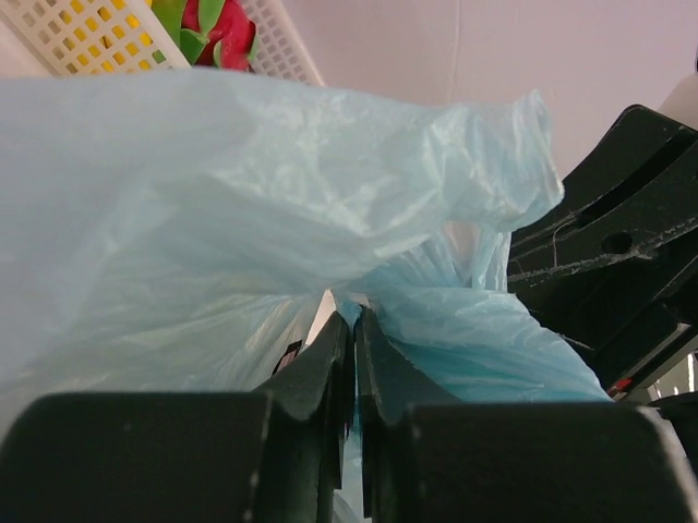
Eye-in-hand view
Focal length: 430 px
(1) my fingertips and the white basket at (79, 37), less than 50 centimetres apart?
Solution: Yes
